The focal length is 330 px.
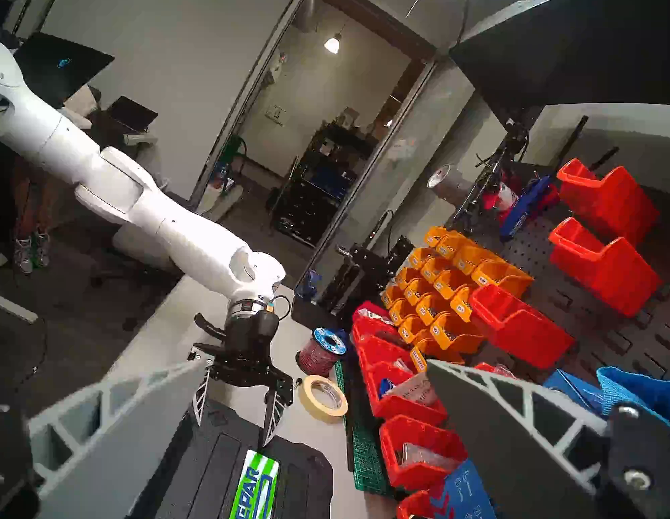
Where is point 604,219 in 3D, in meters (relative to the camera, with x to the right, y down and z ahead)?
(0.409, -0.064, 0.458)

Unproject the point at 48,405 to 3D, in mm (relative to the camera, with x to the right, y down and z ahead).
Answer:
(-1123, 567, 1048)

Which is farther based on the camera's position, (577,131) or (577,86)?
(577,86)

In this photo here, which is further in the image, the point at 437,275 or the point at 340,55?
the point at 340,55

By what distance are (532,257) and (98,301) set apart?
2.058 meters

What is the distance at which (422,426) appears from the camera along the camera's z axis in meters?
0.554

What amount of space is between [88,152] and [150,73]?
7.085ft

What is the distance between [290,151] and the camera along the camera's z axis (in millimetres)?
5273

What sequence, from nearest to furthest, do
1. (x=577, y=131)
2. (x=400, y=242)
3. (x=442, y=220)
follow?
(x=577, y=131) → (x=400, y=242) → (x=442, y=220)

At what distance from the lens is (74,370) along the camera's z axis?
1257mm

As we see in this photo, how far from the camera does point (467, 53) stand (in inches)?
33.22

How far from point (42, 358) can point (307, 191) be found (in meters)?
3.928

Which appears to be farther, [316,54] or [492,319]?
[316,54]

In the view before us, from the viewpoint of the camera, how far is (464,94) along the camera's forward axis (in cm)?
145.8

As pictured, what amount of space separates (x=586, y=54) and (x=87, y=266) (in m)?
2.505

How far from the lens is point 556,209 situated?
69.9 centimetres

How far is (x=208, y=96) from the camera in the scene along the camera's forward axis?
2236 mm

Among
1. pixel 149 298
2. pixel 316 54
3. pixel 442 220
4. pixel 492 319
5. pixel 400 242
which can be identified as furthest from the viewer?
pixel 316 54

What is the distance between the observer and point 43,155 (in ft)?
1.389

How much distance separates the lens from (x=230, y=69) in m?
2.188

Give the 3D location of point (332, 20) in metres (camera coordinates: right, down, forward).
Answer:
(-0.012, -3.540, 4.583)

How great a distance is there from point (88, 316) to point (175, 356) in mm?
1421

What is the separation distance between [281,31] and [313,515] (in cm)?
262.7
